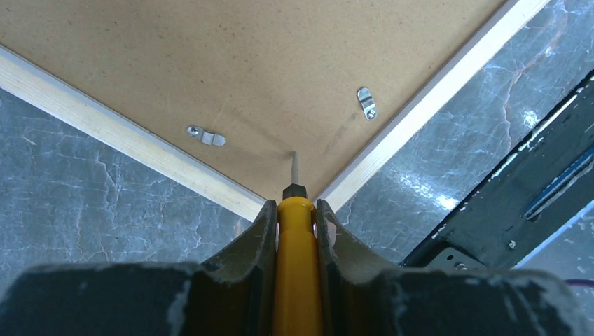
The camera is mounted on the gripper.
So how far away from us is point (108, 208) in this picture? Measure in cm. 20.8 cm
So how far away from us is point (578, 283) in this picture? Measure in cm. 34.7 cm
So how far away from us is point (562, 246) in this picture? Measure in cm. 31.0 cm
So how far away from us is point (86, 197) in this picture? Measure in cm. 20.1 cm
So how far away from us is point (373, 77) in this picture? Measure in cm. 18.3 cm
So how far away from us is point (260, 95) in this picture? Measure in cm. 17.7 cm
